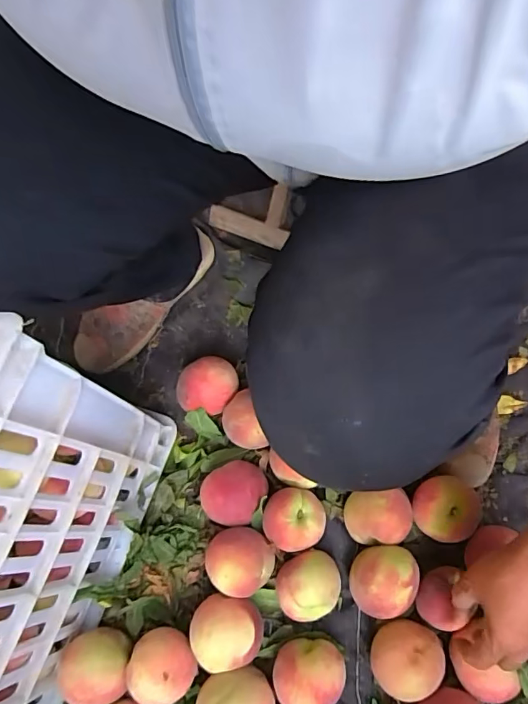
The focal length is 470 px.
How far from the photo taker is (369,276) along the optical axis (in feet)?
0.683

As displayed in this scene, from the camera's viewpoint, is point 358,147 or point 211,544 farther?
point 211,544

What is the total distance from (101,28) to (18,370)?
0.234 metres

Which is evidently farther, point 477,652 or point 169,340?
point 169,340

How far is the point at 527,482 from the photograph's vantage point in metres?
0.528

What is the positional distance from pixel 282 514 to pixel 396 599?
0.486 ft

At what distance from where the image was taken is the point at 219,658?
45.8 centimetres

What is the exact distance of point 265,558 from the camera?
49.5 cm

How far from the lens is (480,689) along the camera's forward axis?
0.409 meters

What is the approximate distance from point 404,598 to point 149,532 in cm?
29.9

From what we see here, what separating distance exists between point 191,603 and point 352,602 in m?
0.192

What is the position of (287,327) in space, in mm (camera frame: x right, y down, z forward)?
(12, -10, 211)

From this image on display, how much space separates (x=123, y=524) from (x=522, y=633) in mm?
443

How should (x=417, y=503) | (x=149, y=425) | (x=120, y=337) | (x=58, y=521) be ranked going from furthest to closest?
(x=120, y=337)
(x=149, y=425)
(x=417, y=503)
(x=58, y=521)

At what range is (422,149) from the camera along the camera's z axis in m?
0.191

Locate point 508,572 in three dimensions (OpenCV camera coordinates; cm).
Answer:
(19.4, 17.5, 33.3)

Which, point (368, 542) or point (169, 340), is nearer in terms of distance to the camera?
point (368, 542)

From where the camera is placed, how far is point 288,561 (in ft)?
1.629

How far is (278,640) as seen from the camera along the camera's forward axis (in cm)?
50.2

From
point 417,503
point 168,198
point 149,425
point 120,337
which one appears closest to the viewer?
point 168,198

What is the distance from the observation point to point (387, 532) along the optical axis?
0.469 meters

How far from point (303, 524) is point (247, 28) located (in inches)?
17.56

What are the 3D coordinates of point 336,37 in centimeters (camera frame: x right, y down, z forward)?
(2.5, -10.2, 16.1)
